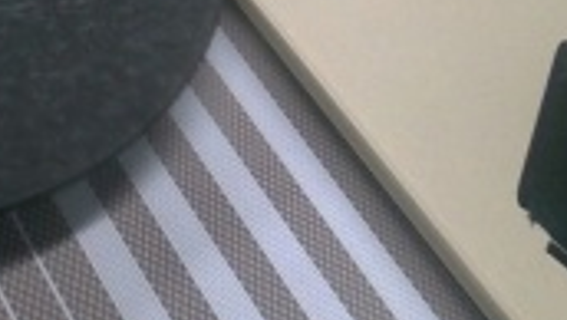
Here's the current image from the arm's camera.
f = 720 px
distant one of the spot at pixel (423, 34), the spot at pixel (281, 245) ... the spot at pixel (423, 34)
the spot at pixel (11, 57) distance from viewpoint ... 7.5 inches
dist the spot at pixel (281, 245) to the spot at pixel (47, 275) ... 2.6 inches
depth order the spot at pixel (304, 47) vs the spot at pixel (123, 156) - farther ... the spot at pixel (304, 47)
